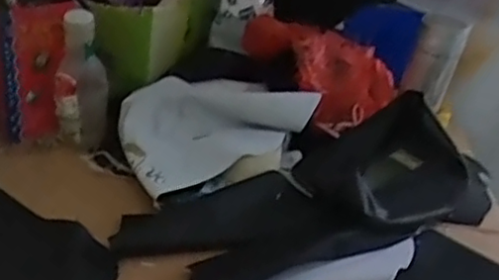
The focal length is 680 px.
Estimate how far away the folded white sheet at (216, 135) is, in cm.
95.9
